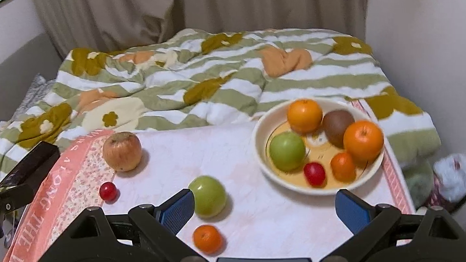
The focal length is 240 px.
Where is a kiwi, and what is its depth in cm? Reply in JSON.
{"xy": [336, 121], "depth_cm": 36.2}
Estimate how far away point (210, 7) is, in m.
1.29
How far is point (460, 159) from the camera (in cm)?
58.7
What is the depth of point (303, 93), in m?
0.81
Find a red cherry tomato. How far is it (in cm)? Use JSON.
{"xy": [314, 173], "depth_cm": 31.3}
